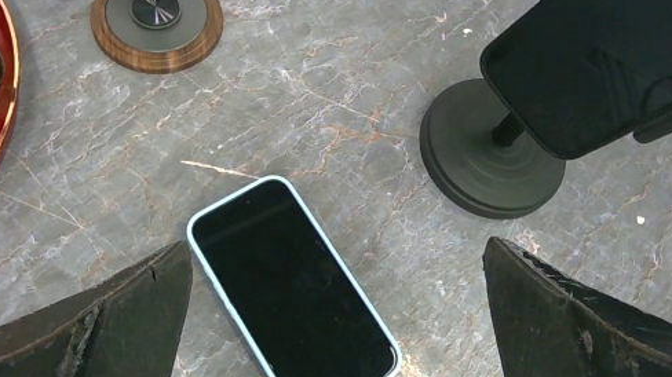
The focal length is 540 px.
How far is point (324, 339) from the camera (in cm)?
32.5
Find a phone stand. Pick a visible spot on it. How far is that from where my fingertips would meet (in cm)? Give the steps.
Where the fingertips would meet: at (337, 252), depth ≈ 14.9 cm
Phone stand: at (157, 24), depth ≈ 38.5 cm
Ahead = object depth − fingertip depth = 38.5 − 14.9 = 23.6 cm
Right of the fingertips ≈ -13.1 cm
Down from the fingertips ≈ -13.4 cm
Distance = √(ahead² + right² + down²) = √(23.6² + (-13.1)² + (-13.4)²) = 30.1 cm
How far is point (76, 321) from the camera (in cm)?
9.1
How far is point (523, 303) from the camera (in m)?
0.115
